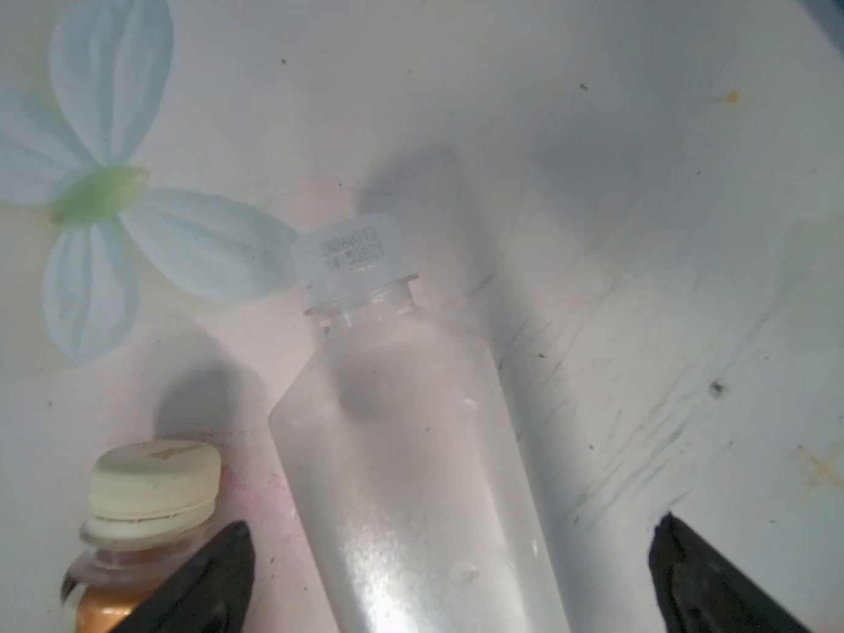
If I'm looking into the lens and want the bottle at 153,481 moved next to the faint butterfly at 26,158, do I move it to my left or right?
right
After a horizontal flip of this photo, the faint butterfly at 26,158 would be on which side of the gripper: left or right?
right
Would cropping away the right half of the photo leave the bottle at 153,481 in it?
yes
